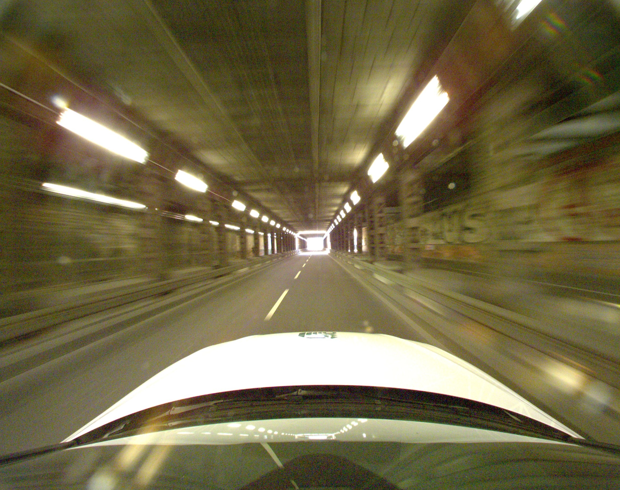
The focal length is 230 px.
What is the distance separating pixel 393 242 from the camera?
27.2 m

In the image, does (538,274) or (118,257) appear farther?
(118,257)

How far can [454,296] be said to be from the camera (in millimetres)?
3767

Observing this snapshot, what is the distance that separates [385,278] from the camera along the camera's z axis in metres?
7.98

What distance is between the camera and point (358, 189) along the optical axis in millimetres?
12981

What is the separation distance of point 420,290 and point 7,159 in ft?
25.2

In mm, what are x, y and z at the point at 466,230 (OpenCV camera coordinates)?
(9064, -802, 13858)

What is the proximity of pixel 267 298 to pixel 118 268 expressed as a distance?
10990 mm

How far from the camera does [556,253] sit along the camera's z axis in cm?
853

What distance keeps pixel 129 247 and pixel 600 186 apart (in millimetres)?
20855

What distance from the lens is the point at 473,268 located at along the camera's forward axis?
1048 cm

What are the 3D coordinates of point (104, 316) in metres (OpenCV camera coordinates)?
(-4.34, 1.49, 4.80)

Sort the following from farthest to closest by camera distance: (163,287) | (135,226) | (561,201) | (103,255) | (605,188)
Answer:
(135,226) → (103,255) → (561,201) → (605,188) → (163,287)

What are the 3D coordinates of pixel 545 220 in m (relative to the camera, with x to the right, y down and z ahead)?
(9.00, -0.88, 9.05)

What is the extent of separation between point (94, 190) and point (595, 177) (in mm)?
19540

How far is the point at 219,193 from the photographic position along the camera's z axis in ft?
38.0

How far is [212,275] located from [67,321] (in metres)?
5.57

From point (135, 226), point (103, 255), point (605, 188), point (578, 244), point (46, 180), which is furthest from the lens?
point (135, 226)

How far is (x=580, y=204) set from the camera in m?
7.80

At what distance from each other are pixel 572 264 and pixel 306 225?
29.5 metres

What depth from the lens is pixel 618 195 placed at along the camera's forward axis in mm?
6836

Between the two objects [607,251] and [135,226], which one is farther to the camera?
[135,226]

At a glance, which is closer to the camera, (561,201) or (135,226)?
(561,201)
